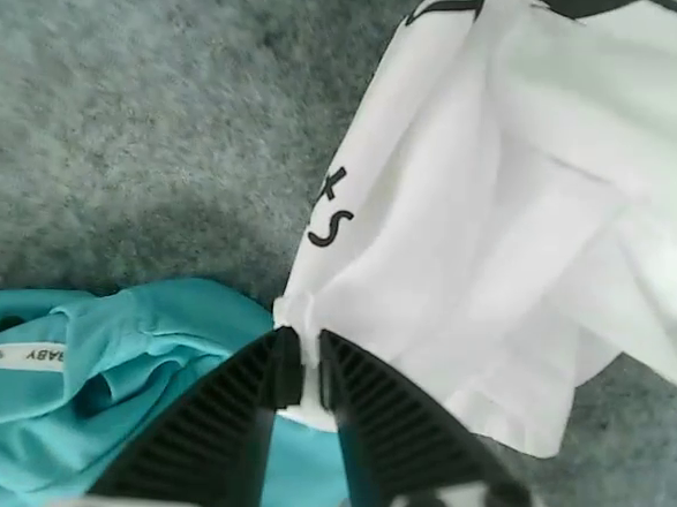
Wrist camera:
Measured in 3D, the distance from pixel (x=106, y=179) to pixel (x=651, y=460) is 246mm.
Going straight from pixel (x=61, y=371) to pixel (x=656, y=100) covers 189mm.
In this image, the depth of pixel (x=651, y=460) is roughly 223mm.
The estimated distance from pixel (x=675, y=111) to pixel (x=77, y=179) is 191mm.
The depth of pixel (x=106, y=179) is 182mm.
